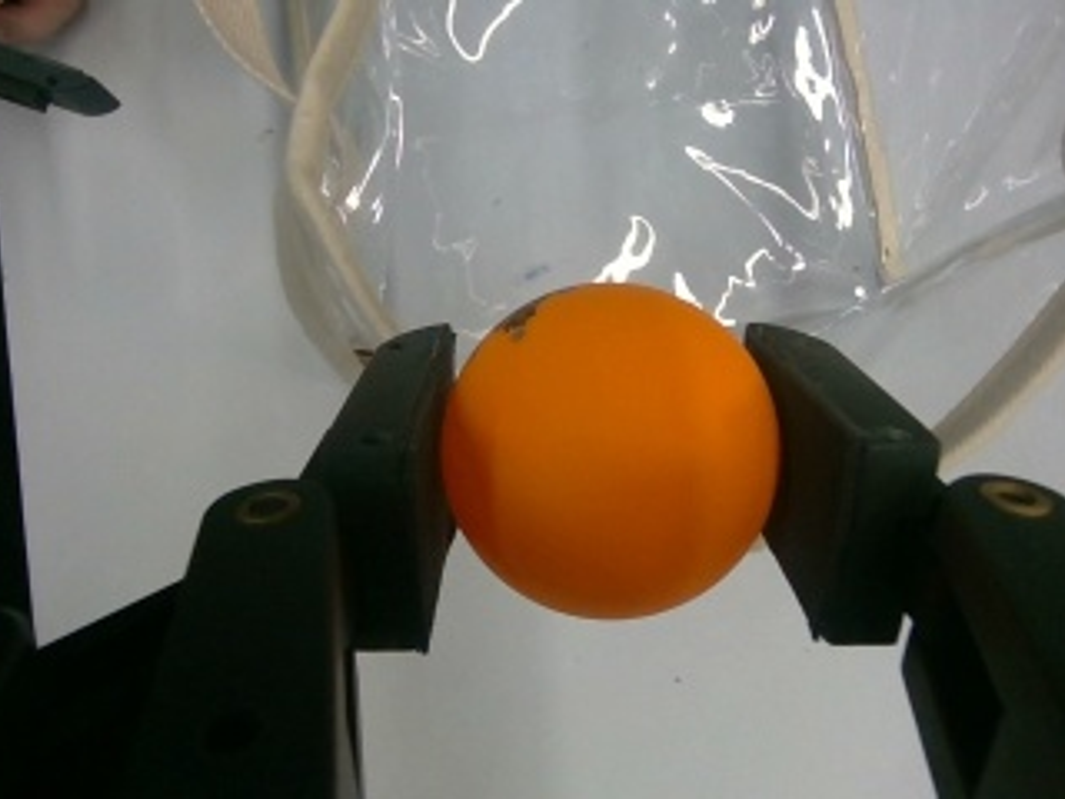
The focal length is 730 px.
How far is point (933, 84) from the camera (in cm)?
31.5
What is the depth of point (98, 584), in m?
0.330
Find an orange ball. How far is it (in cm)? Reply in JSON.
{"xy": [610, 427], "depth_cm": 8.5}
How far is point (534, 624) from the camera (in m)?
0.323
